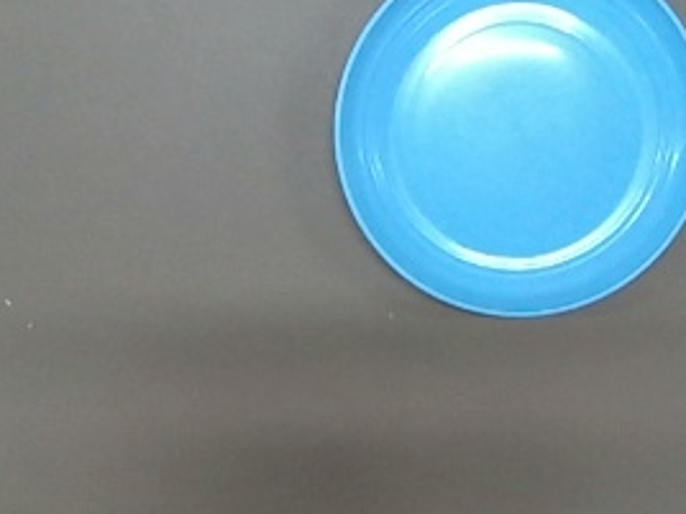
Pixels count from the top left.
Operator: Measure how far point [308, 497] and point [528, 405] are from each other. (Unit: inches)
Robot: 5.4 in
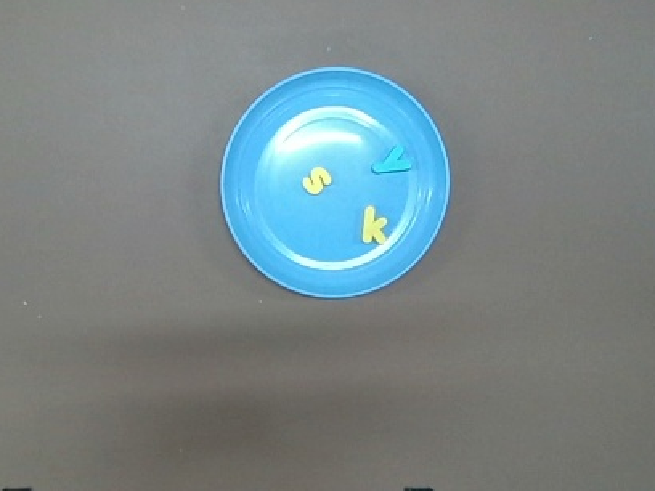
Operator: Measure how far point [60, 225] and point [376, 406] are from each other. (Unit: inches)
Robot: 13.3 in
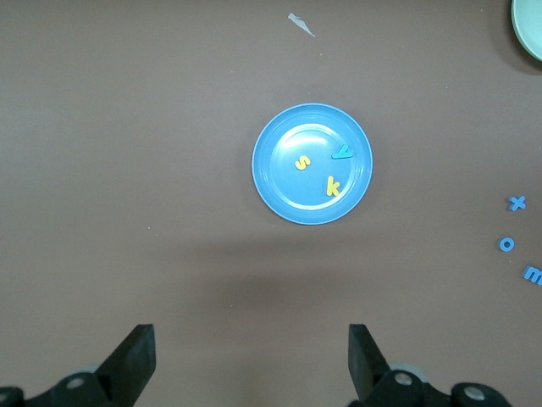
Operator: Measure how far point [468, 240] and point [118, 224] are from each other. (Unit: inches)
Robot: 24.3 in
